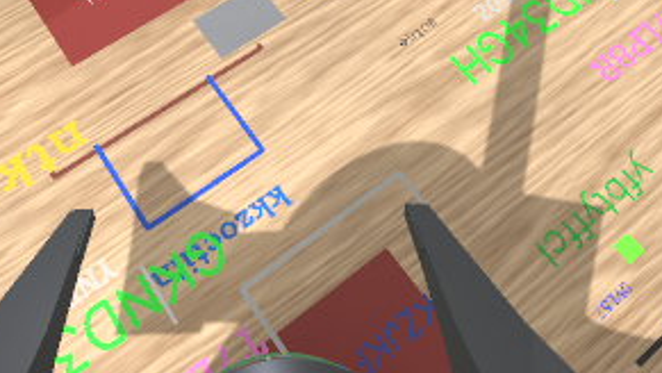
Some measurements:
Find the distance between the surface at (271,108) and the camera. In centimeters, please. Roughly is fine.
Its depth is about 21 centimeters.

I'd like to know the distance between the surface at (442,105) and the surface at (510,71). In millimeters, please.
My estimate is 34 millimeters.

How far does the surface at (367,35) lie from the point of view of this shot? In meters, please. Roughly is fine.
That's 0.22 meters.

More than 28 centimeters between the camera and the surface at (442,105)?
No.

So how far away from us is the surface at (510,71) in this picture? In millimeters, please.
Around 227 millimeters.

